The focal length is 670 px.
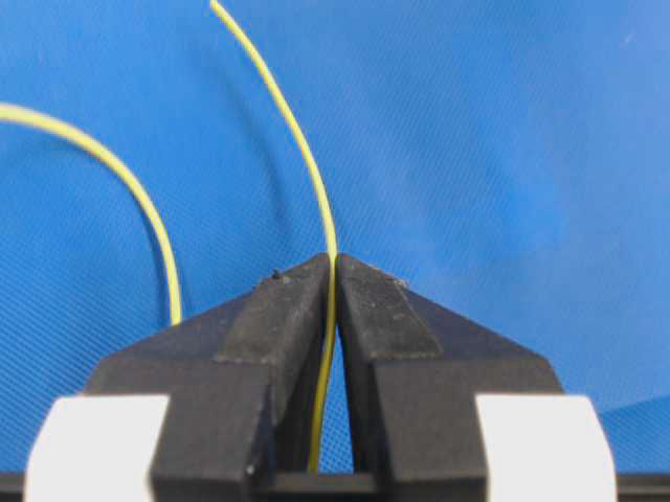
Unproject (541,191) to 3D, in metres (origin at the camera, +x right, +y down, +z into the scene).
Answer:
(0.068, -0.017, 0.206)

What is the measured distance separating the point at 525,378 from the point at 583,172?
0.503 ft

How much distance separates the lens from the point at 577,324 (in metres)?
0.197

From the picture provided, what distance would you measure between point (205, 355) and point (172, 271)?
100 millimetres

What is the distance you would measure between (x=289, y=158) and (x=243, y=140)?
0.046ft

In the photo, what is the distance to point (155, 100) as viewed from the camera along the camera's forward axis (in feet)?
0.620

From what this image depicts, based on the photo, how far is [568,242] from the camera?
20.4 cm

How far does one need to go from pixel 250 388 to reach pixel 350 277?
0.062 meters

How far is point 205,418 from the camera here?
2.67 inches

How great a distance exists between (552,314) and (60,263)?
14.0 cm

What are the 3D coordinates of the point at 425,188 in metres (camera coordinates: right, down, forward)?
(0.031, -0.017, 0.201)

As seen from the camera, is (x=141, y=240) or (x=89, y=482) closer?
(x=89, y=482)

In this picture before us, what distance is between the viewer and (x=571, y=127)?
0.212 m

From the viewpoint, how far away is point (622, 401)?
192 millimetres

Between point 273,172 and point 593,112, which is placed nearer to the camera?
point 273,172

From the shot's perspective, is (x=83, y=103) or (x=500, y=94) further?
(x=500, y=94)

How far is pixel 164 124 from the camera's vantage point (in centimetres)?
18.8

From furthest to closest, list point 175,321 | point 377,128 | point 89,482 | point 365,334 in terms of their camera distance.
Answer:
point 377,128 → point 175,321 → point 365,334 → point 89,482

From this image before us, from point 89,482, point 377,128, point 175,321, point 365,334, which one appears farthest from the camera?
point 377,128

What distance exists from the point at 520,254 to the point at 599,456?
0.465 feet

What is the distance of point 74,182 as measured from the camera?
180 mm

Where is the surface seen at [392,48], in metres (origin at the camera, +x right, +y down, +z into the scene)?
(0.022, -0.062, 0.209)

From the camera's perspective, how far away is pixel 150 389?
0.072 metres
